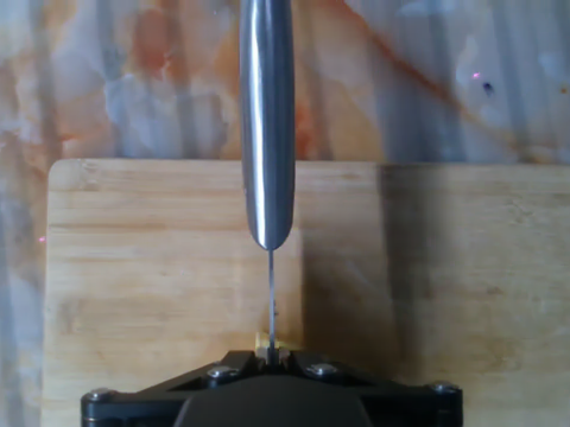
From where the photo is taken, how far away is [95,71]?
0.322 m

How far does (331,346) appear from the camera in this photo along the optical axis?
11.75 inches

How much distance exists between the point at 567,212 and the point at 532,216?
0.065 ft

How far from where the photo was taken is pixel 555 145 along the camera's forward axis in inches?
12.86

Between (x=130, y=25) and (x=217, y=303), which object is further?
(x=130, y=25)

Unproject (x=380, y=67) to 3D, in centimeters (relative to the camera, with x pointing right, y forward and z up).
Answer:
(5.8, 32.7, 8.9)

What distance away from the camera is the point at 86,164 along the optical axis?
0.301 m

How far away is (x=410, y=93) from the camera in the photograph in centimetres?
32.6

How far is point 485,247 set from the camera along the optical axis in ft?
0.999

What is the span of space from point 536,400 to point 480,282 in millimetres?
71

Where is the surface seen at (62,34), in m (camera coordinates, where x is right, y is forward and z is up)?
(-0.134, 0.322, 0.107)

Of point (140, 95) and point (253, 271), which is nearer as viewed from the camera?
point (253, 271)

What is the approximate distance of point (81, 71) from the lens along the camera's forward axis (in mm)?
321

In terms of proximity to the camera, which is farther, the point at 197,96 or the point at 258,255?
the point at 197,96

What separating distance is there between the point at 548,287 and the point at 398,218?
0.092 meters

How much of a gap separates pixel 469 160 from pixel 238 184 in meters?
0.140

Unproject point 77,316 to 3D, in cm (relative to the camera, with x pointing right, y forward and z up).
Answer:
(-11.4, 29.6, -5.6)

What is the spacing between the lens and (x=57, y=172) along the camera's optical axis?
301 millimetres

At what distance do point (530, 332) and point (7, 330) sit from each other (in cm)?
29.7

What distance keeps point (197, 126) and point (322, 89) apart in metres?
0.079

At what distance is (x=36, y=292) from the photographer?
0.312m
